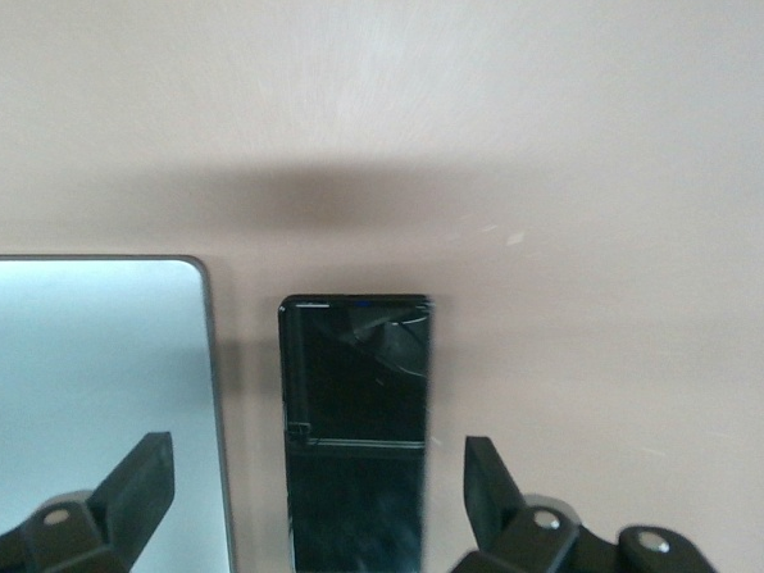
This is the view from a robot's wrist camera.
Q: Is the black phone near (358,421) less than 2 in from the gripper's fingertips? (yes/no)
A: no
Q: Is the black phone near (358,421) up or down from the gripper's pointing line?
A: down
